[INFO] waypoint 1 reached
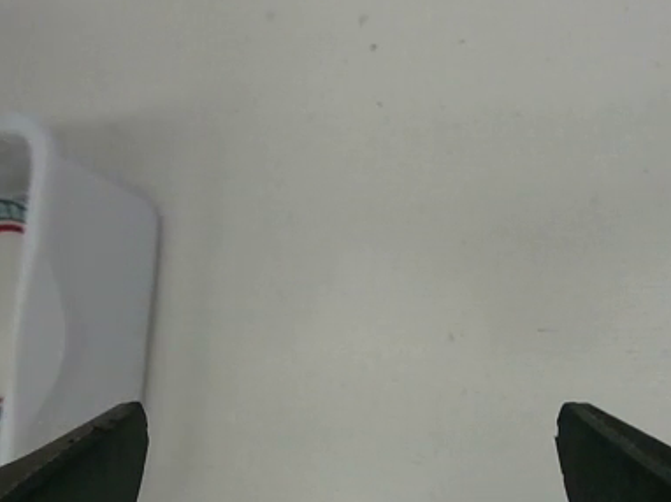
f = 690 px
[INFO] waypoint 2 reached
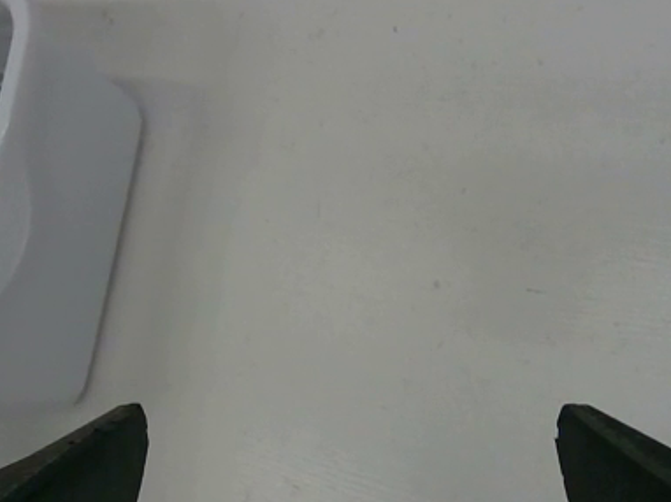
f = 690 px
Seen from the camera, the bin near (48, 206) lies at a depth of 46.0cm.
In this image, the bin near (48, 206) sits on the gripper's left.
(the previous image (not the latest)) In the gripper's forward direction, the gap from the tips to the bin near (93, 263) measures 28.5cm.
